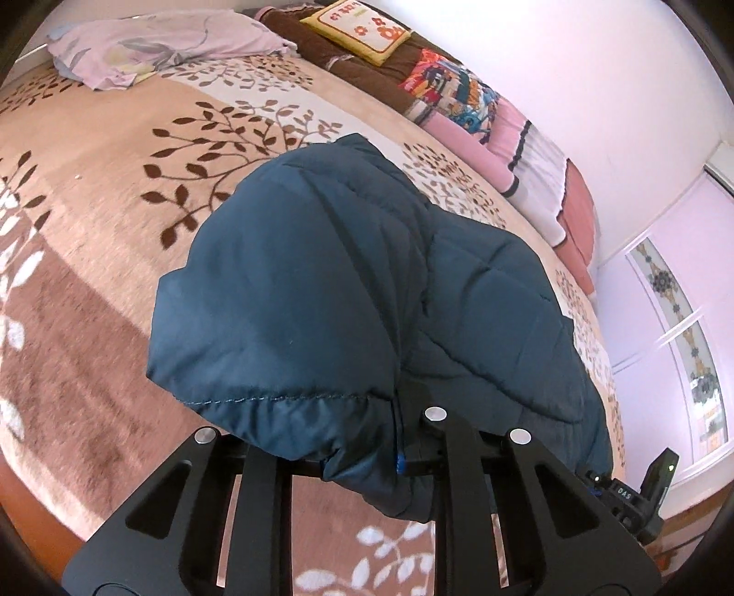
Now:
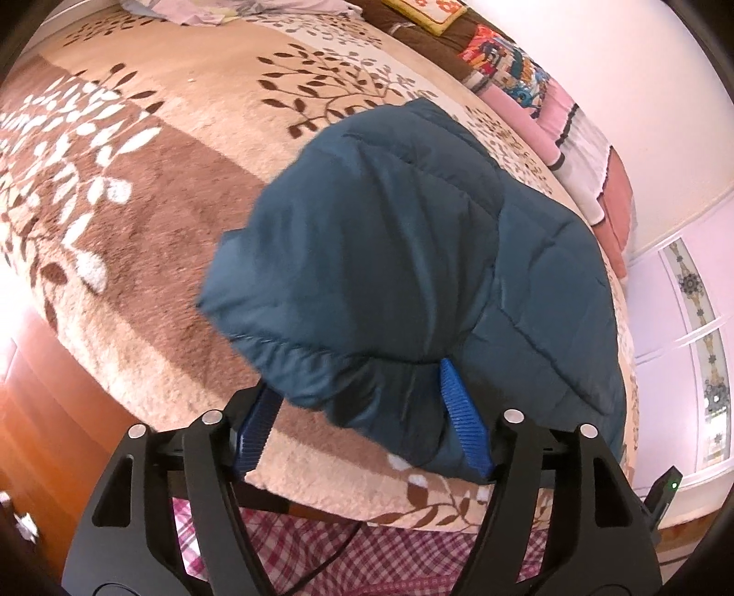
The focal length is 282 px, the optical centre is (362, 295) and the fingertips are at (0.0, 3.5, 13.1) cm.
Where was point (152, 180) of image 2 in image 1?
[37, 323]
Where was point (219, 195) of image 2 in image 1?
[90, 341]
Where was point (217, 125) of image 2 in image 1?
[89, 245]
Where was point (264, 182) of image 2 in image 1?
[129, 319]
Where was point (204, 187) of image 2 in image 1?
[78, 332]
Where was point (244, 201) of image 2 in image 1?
[112, 348]
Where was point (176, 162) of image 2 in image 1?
[54, 300]
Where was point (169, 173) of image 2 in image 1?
[49, 315]
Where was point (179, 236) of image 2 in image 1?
[65, 389]
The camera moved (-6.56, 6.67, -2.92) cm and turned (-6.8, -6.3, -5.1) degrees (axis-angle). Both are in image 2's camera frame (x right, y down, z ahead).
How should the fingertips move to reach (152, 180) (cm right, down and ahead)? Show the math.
Same point in image 1: (37, 323)
Lens distortion: too large to triangulate
Depth by eye ≈ 14.0 cm
Right of the camera ≈ -14.3 cm
Down from the camera ≈ -7.9 cm
From the fingertips = (right, down, depth) - fingertips = (-14.3, -7.9, 14.0) - (0.0, 3.5, 13.1) = (-14.3, -11.4, 0.9) cm
Between the fingers? no
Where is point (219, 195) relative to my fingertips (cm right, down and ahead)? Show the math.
Same point in image 1: (90, 341)
Lens distortion: too large to triangulate
Depth by eye ≈ 16.1 cm
Right of the camera ≈ -9.5 cm
Down from the camera ≈ -6.6 cm
From the fingertips = (right, down, depth) - fingertips = (-9.5, -6.6, 16.1) - (0.0, 3.5, 13.1) = (-9.5, -10.1, 3.0) cm
Between the fingers? no
